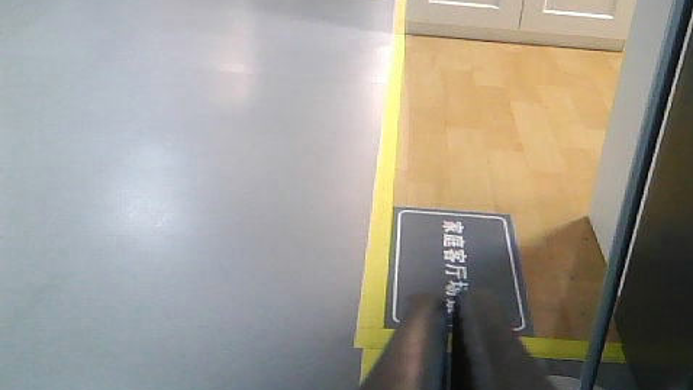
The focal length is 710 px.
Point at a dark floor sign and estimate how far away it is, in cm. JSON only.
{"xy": [450, 254], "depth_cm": 168.1}
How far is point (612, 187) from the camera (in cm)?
176.6
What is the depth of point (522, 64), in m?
2.800
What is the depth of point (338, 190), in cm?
188.6
